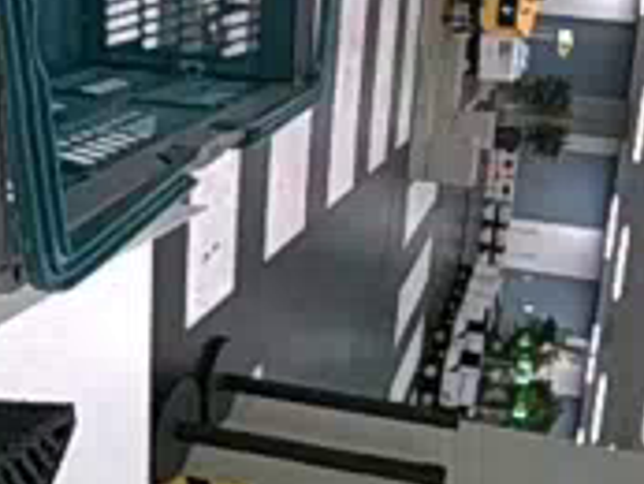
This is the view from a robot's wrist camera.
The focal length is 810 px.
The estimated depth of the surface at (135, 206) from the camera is 29 cm.
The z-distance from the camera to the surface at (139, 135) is 37 cm.
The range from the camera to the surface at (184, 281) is 261 cm.
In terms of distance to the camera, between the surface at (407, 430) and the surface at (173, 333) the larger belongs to the surface at (407, 430).
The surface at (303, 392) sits 292 cm from the camera.
